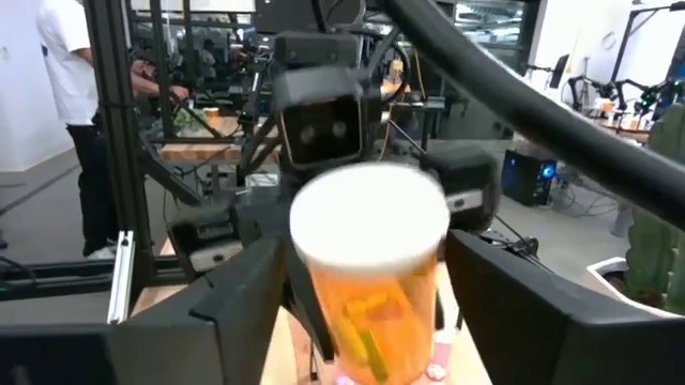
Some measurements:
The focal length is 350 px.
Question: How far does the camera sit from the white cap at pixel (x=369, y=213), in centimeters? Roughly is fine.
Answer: Approximately 10 cm.

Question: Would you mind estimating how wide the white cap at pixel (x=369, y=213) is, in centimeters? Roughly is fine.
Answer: That'd be about 4 cm.

